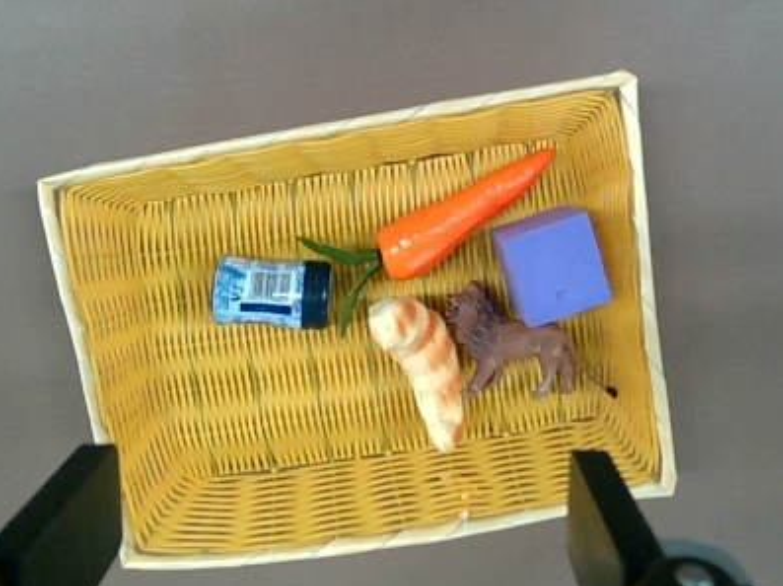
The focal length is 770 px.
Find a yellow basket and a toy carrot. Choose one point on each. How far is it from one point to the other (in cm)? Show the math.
Yellow basket: pixel (273, 442), depth ≈ 57.0 cm
Toy carrot: pixel (419, 239), depth ≈ 51.9 cm
Difference across the image ≈ 18.9 cm
Depth difference = 57.0 - 51.9 = 5.1 cm
Total distance = √(difference across the image² + depth difference²) = √(18.9² + 5.1²) = 19.6 cm
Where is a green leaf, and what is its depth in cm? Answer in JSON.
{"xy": [352, 298], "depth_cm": 54.1}
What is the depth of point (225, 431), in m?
0.568
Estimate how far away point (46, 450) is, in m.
0.570
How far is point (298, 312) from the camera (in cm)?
51.2
